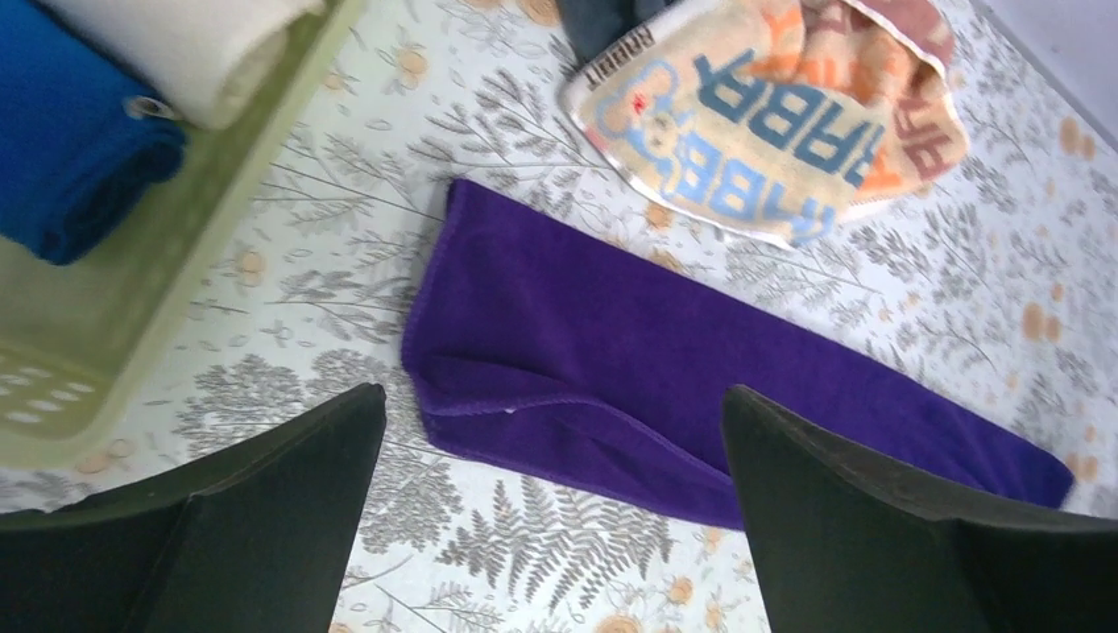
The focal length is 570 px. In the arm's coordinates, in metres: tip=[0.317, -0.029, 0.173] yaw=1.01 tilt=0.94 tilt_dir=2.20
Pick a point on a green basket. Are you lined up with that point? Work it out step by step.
Green basket: pixel (78, 331)
Going straight down, the gripper lands at: (415, 352)
Offset right in the picture ≈ -0.141 m
Offset up in the picture ≈ 0.013 m
Picture right, in the arm's axes = (cos(yaw), sin(yaw)) = (cos(1.01), sin(1.01)) = (0.532, 0.847)
Picture up, in the arm's axes = (-sin(yaw), cos(yaw)) = (-0.847, 0.532)
Move = offset right × picture right + offset up × picture up = -0.141 × (0.532, 0.847) + 0.013 × (-0.847, 0.532) = (-0.086, -0.113) m
New position = tip + move = (0.317, -0.029) + (-0.086, -0.113) = (0.231, -0.142) m
Distance to move = √((-0.086)² + (-0.113)²) = 0.142 m
Lined up (within 0.02 m)? 0.142 ≥ 0.02, so no
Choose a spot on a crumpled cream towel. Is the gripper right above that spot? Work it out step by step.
Crumpled cream towel: pixel (778, 124)
Going straight down, the gripper lands at: (415, 352)
Offset right in the picture ≈ 0.229 m
Offset up in the picture ≈ 0.144 m
Picture right, in the arm's axes = (cos(yaw), sin(yaw)) = (cos(1.01), sin(1.01)) = (0.532, 0.847)
Picture up, in the arm's axes = (-sin(yaw), cos(yaw)) = (-0.847, 0.532)
Move = offset right × picture right + offset up × picture up = 0.229 × (0.532, 0.847) + 0.144 × (-0.847, 0.532) = (0.000, 0.271) m
New position = tip + move = (0.317, -0.029) + (0.000, 0.271) = (0.317, 0.242) m
Distance to move = √(0.000² + 0.271²) = 0.271 m
Lined up (within 0.02 m)? 0.271 ≥ 0.02, so no
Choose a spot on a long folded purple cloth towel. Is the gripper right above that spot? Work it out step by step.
Long folded purple cloth towel: pixel (684, 381)
Going straight down, the gripper lands at: (415, 352)
Offset right in the picture ≈ 0.174 m
Offset up in the picture ≈ -0.024 m
Picture right, in the arm's axes = (cos(yaw), sin(yaw)) = (cos(1.01), sin(1.01)) = (0.532, 0.847)
Picture up, in the arm's axes = (-sin(yaw), cos(yaw)) = (-0.847, 0.532)
Move = offset right × picture right + offset up × picture up = 0.174 × (0.532, 0.847) + (-0.024) × (-0.847, 0.532) = (0.113, 0.135) m
New position = tip + move = (0.317, -0.029) + (0.113, 0.135) = (0.430, 0.106) m
Distance to move = √(0.113² + 0.135²) = 0.176 m
Lined up (within 0.02 m)? 0.176 ≥ 0.02, so no
